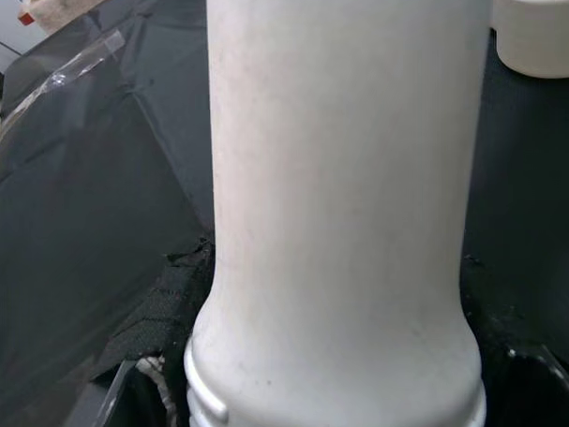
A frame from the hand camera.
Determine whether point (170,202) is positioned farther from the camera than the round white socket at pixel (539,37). yes
